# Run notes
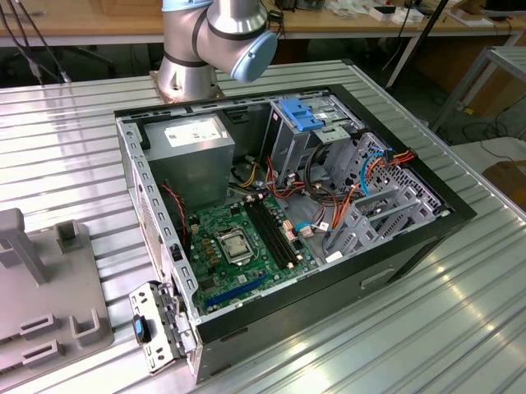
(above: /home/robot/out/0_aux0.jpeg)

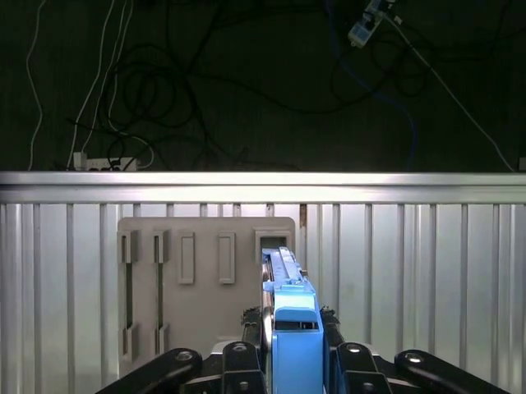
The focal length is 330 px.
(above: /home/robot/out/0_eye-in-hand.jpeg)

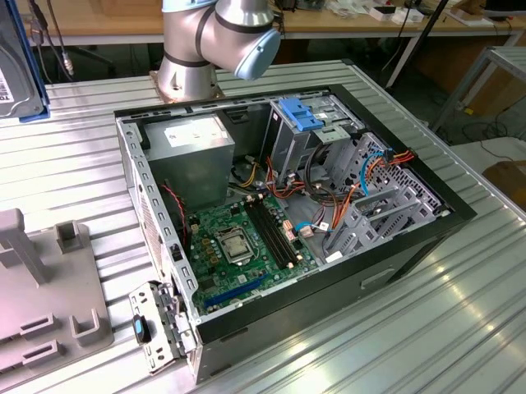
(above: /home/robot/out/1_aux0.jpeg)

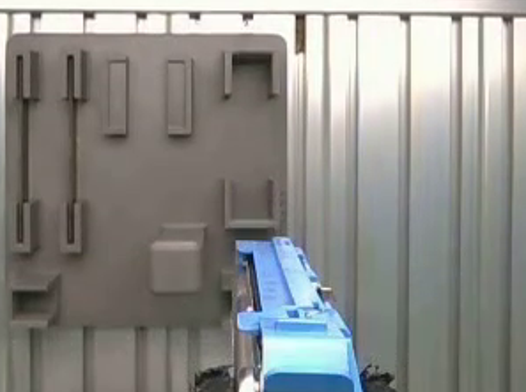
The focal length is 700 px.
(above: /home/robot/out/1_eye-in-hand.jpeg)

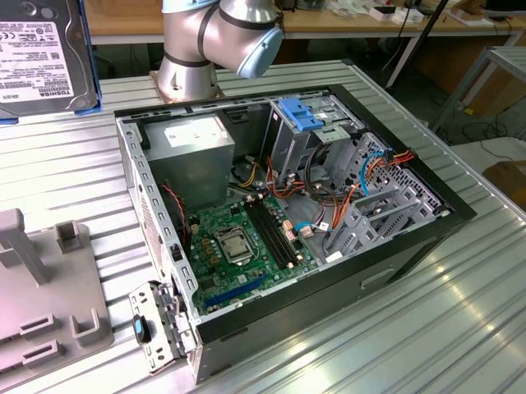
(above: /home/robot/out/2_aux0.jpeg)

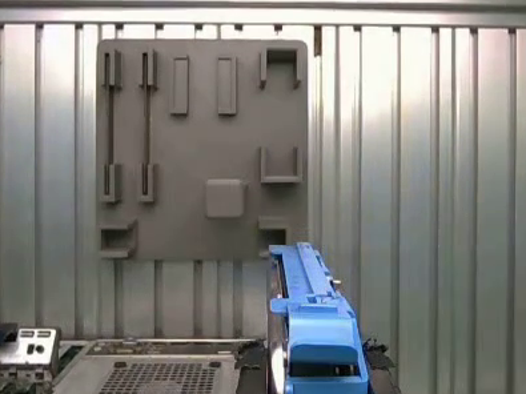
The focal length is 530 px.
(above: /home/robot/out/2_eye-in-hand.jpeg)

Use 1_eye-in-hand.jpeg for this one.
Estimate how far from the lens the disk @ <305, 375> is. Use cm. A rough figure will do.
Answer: 14
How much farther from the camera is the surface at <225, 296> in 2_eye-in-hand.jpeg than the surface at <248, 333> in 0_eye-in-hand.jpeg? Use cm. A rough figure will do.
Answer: 40
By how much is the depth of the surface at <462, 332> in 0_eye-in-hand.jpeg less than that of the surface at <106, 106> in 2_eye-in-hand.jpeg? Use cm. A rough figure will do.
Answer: 11
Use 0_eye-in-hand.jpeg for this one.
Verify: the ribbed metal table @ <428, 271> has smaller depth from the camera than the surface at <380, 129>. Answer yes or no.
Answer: yes
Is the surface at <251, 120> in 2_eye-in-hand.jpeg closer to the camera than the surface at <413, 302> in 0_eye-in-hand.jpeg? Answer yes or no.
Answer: no
